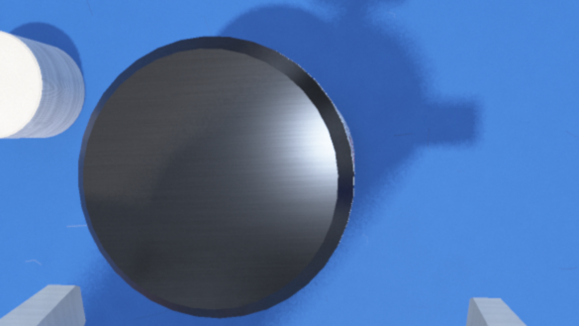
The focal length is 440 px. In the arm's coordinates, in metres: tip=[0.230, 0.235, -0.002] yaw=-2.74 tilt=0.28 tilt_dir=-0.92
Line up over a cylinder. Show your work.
Cylinder: at (37, 88)
Where the gripper would land: (283, 288)
Gap right in the picture ≈ -0.124 m
Gap up in the picture ≈ 0.055 m
Picture right, in the arm's axes = (cos(yaw), sin(yaw)) = (cos(-2.74), sin(-2.74)) = (-0.920, -0.391)
Picture up, in the arm's axes = (-sin(yaw), cos(yaw)) = (0.391, -0.920)
Move = gap right × picture right + gap up × picture up = -0.124 × (-0.920, -0.391) + 0.055 × (0.391, -0.920) = (0.136, -0.002) m
New position = tip + move = (0.230, 0.235) + (0.136, -0.002) = (0.366, 0.233) m
Length of the move = √(0.136² + (-0.002)²) = 0.136 m
Lined up before the move (within 0.02 m)? 0.136 ≥ 0.02, so no
